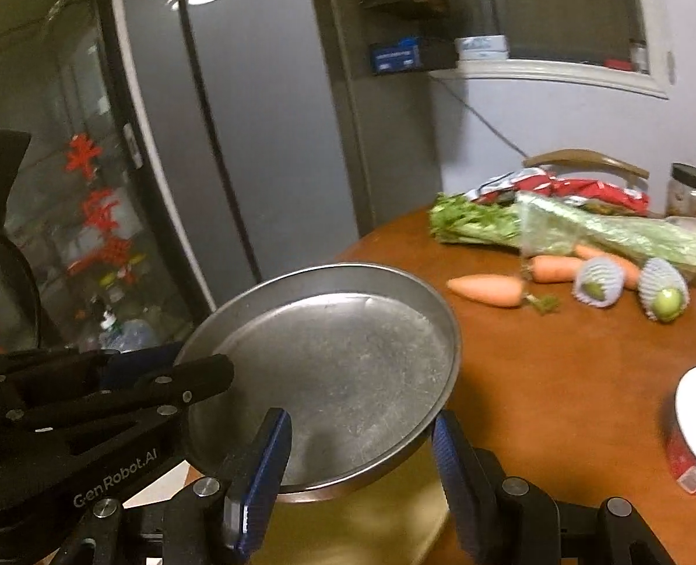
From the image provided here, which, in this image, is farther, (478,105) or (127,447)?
(478,105)

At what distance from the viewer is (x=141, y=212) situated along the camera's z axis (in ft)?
4.673

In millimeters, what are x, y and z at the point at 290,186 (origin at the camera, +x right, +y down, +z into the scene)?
(-164, -275, 995)

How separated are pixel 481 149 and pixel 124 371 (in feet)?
4.629

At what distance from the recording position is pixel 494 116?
1183 millimetres

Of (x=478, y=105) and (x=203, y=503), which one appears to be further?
(x=478, y=105)

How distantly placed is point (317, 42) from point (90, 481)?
0.884 metres

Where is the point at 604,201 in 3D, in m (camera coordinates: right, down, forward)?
(0.340, -0.121, 0.388)

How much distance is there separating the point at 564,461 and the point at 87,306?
5.580 ft

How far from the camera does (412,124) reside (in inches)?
45.59

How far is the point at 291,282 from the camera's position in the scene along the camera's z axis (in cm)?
20.7

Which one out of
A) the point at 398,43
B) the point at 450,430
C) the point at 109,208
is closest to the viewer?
the point at 450,430

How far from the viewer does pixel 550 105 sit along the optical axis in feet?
3.421

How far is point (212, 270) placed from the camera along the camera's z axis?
1496mm

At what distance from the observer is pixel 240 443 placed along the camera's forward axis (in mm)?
138

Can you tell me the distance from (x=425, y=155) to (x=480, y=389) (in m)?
1.166

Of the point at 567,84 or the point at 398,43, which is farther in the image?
the point at 567,84

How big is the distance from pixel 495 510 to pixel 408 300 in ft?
0.413

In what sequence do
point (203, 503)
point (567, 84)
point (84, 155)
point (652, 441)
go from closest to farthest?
point (203, 503)
point (652, 441)
point (567, 84)
point (84, 155)

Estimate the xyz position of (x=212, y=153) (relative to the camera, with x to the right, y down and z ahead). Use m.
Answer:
(-0.452, -0.440, 1.095)

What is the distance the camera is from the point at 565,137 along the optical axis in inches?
42.41

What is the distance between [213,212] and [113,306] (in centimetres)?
68.6

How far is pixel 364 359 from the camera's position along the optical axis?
16.7cm
